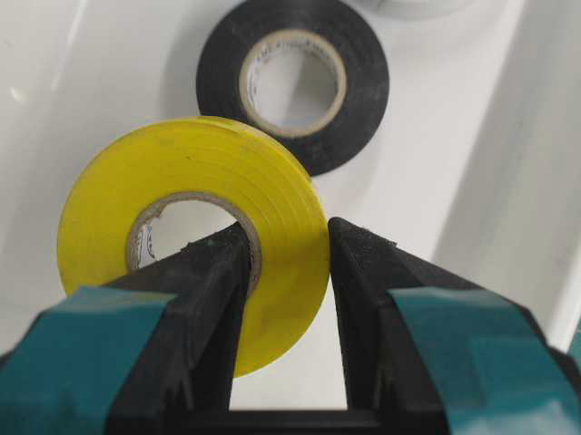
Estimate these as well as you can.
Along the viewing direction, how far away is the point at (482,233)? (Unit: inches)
8.6 in.
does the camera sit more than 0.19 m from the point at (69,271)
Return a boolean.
False
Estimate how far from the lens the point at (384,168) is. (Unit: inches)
8.7 in.
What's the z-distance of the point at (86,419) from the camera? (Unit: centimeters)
8.5 cm.
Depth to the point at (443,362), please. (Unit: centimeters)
8.6 cm.
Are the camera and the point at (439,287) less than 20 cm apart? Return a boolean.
True
